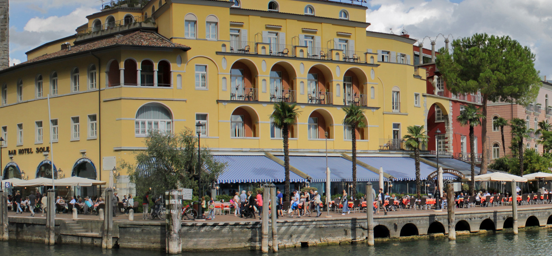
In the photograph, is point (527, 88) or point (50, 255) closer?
point (50, 255)

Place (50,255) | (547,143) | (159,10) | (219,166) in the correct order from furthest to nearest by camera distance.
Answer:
(547,143) → (159,10) → (219,166) → (50,255)

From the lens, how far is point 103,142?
5000 cm

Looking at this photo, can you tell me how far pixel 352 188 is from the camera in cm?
4960

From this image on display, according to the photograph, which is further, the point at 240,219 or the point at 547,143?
the point at 547,143

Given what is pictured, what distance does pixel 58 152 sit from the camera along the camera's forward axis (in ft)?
176

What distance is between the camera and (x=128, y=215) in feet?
137

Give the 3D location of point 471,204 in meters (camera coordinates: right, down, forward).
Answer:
(12.37, 4.88, 46.92)

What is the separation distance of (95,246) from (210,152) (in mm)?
10712

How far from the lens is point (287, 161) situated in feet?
146

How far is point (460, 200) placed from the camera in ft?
150

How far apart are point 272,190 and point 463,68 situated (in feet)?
96.7

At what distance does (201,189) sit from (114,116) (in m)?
10.7

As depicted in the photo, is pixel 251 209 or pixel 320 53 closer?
pixel 251 209

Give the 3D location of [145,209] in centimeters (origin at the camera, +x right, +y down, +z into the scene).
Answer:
(-693, 432, 4092)

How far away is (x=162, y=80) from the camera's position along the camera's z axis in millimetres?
51529

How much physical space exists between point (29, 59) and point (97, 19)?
967 centimetres

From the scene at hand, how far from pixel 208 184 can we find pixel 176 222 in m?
9.30

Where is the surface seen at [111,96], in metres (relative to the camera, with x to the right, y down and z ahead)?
(-10.73, -2.07, 49.89)

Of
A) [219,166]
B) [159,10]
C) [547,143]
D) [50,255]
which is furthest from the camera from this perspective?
[547,143]

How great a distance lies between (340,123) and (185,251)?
2375 cm

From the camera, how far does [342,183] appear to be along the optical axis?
50700mm

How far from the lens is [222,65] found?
5281 centimetres
